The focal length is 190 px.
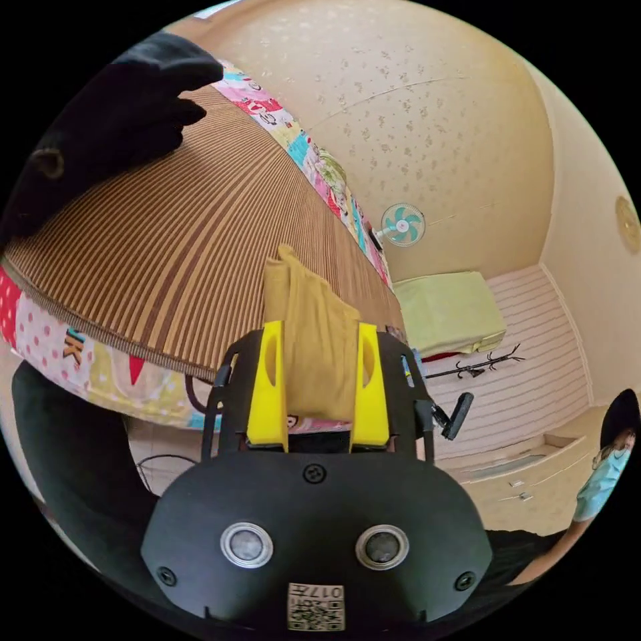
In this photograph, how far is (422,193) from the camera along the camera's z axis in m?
1.805

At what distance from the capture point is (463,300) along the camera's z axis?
8.616 ft

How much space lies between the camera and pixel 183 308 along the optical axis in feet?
0.850

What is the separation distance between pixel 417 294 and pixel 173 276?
3.335m

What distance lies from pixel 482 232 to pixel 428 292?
1.391 m

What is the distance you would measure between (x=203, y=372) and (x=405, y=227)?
2318 mm

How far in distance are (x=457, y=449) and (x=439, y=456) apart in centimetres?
34.8

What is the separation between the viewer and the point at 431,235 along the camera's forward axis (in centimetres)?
231.5

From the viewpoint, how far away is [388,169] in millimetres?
1595

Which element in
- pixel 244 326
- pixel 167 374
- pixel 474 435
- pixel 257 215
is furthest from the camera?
pixel 474 435

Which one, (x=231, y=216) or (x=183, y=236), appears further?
(x=231, y=216)

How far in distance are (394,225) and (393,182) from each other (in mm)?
542

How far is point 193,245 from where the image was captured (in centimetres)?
29.9

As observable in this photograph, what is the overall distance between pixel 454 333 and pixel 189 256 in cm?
321.4

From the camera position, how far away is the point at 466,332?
8.058 ft

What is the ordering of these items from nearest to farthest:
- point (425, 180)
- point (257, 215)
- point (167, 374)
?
point (167, 374), point (257, 215), point (425, 180)

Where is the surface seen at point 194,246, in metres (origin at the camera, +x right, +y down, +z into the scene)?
(-0.261, -0.162, 0.301)

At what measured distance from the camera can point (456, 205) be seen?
1.846m

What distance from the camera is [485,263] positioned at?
101.26 inches

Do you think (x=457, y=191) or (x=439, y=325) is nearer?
(x=457, y=191)

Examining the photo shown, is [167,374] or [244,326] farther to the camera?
[244,326]

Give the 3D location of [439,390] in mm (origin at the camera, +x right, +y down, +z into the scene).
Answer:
(2030, 1105, 2855)

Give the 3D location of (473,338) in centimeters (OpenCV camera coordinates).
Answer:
(231.8, 16.3, 239.9)
